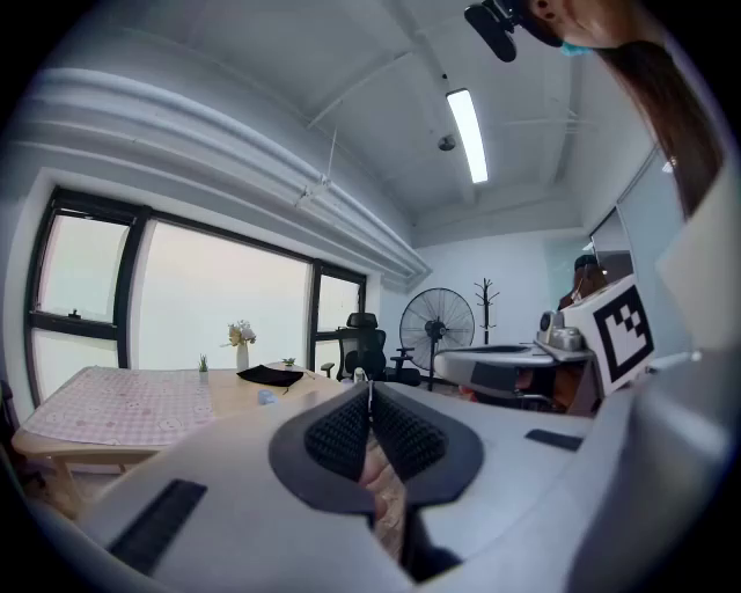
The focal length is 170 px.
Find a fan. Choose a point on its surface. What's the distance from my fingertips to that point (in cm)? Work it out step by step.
Where the fingertips would meet: at (382, 376), depth ≈ 11.0 cm
Fan: at (438, 317), depth ≈ 159.8 cm
Ahead = object depth − fingertip depth = 159.8 − 11.0 = 148.8 cm
Right of the fingertips ≈ 63.9 cm
Down from the fingertips ≈ 15.1 cm
Distance = √(ahead² + right² + down²) = √(148.8² + 63.9² + 15.1²) = 162.6 cm
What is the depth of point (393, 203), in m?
2.90
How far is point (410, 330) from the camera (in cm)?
169.5
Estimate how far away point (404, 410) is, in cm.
7.0
